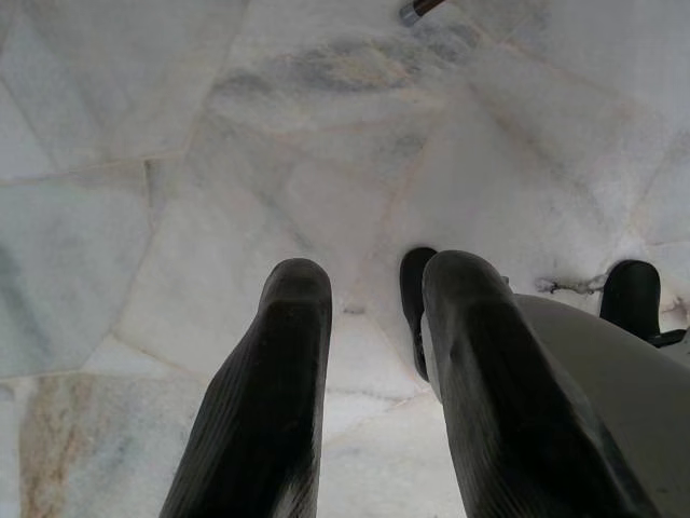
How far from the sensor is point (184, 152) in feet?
2.16

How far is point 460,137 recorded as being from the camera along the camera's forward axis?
622 millimetres

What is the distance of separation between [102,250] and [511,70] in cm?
64.9

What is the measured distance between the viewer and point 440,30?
0.62 meters

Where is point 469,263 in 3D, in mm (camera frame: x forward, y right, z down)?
(92, 25, 1)

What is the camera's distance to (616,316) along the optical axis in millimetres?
580

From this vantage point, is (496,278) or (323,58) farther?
(323,58)

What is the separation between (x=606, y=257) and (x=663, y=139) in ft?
0.60

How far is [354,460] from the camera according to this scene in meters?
0.64

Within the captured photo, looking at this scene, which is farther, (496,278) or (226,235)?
(226,235)

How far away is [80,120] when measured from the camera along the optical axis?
26.54 inches

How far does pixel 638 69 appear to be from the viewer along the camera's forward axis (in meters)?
0.61

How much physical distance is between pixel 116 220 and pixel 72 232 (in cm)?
7.4

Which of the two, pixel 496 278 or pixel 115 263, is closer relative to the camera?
pixel 496 278

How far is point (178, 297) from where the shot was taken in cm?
64.6

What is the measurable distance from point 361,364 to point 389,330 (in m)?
0.06

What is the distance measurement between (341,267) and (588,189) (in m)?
0.36

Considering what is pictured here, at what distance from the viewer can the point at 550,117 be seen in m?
0.62

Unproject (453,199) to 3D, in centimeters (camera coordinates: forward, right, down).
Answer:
(61.2, 14.7, -8.2)

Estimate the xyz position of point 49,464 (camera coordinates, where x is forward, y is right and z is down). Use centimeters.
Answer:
(67.3, -46.0, 31.8)

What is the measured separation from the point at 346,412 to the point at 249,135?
42.8 centimetres
